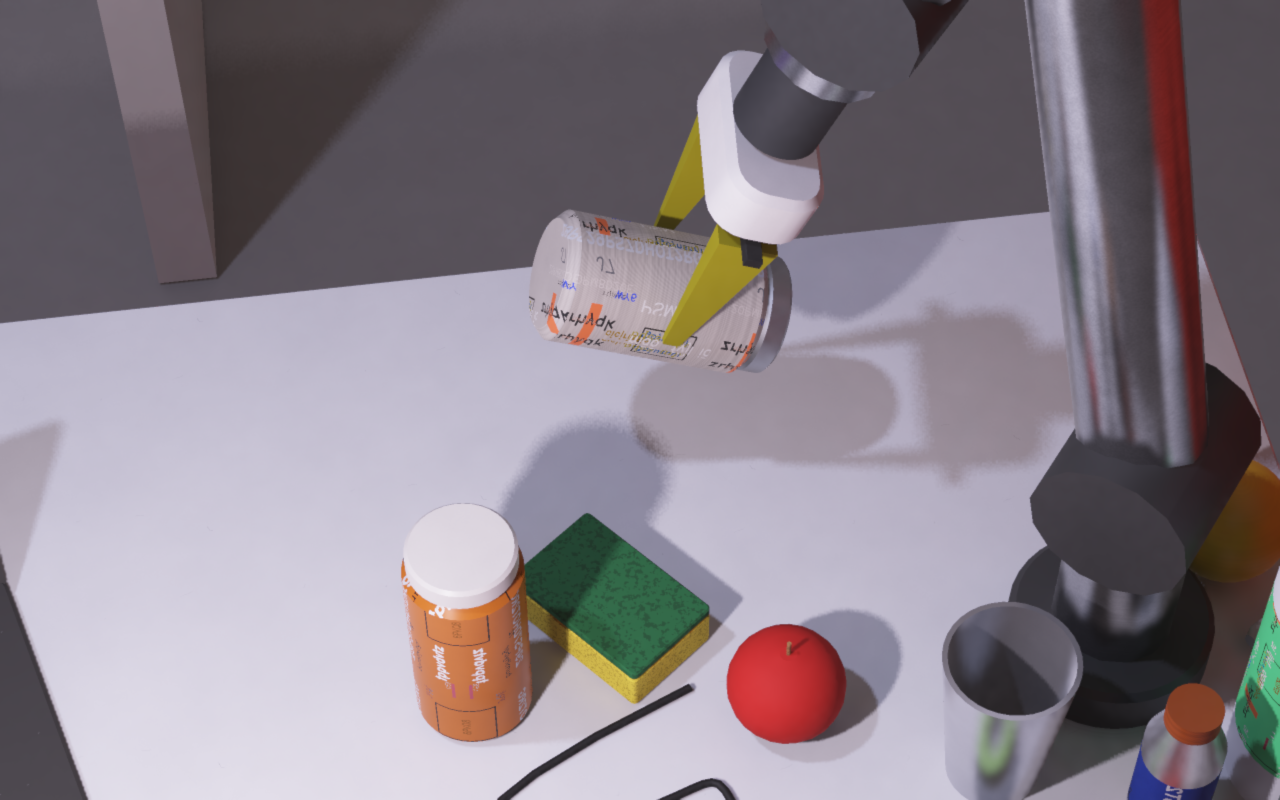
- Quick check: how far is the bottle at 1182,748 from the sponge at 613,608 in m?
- 0.33 metres
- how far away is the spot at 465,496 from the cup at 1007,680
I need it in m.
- 0.35 metres
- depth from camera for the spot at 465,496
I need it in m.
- 1.62 metres
